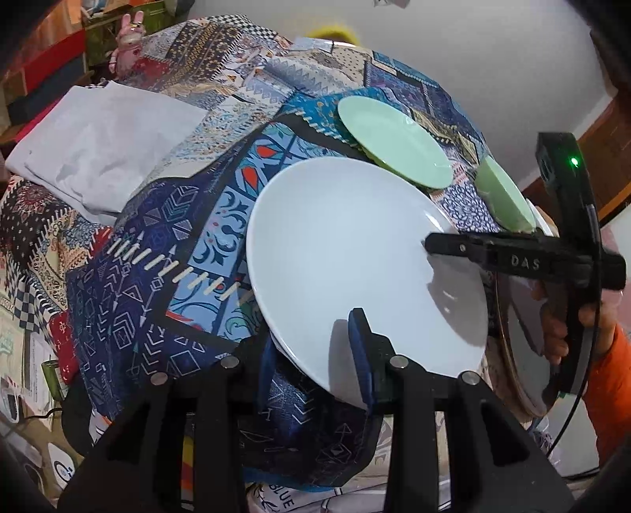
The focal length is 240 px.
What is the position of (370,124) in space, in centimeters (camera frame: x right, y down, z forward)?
(7.4, -17.8, 29.3)

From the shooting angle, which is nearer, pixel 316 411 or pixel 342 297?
pixel 316 411

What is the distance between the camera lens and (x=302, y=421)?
0.10m

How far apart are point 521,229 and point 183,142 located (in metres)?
0.49

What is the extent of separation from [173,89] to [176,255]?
19.38 inches

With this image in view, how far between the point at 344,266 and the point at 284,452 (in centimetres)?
11.8

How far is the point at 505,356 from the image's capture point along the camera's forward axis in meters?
0.15

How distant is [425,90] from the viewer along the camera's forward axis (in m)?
0.57

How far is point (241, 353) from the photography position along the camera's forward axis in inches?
3.37

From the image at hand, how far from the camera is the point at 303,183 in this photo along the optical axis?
15.9cm

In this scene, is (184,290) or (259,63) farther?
(259,63)

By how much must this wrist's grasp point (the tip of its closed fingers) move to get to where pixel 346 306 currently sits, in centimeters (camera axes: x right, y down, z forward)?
(1.8, -0.5, 0.7)

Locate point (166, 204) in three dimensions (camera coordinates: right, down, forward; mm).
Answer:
(-100, -34, 137)

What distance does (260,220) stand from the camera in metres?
0.13

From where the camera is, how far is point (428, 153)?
316 mm

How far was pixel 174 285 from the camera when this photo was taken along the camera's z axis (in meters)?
0.12

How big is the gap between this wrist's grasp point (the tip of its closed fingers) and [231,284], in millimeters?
51

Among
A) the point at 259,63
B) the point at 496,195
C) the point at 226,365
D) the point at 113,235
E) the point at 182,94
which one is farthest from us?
the point at 259,63

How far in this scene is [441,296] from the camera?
17.1 centimetres

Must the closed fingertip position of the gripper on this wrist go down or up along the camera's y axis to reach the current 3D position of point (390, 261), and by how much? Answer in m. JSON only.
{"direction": "up", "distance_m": 0.030}

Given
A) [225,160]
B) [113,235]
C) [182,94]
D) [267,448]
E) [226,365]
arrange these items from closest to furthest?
1. [226,365]
2. [267,448]
3. [113,235]
4. [225,160]
5. [182,94]

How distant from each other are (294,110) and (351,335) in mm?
232

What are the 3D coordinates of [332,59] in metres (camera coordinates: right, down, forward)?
(0.046, -0.551, 0.518)

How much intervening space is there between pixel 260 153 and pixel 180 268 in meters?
0.11

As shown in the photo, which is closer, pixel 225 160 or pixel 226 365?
pixel 226 365

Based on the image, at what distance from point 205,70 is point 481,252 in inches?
29.90

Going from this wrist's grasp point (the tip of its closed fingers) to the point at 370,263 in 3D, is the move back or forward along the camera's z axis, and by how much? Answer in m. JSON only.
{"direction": "forward", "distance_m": 0.033}
